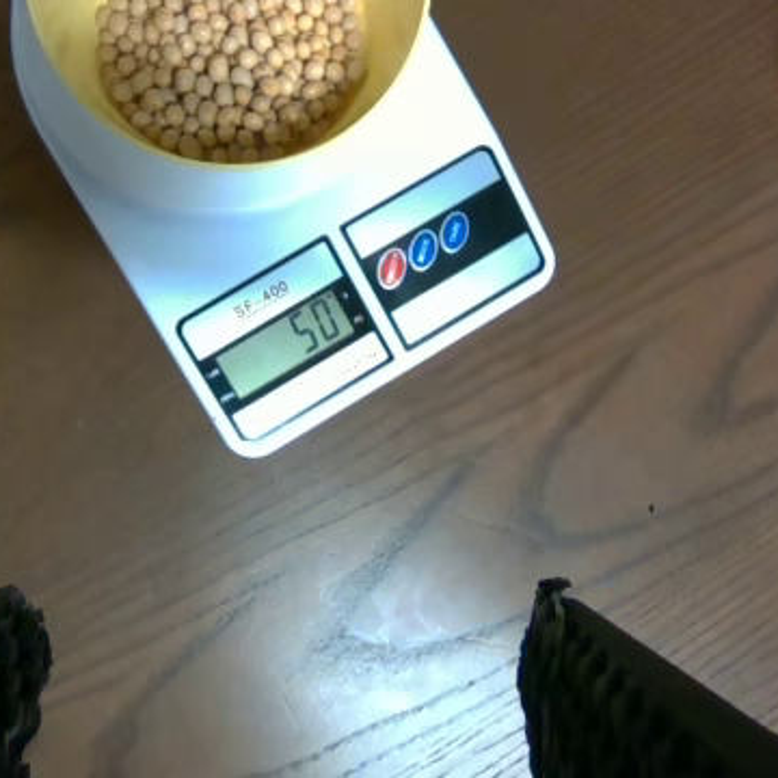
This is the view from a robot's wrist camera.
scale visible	Yes
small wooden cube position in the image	Small wooden cube not visible
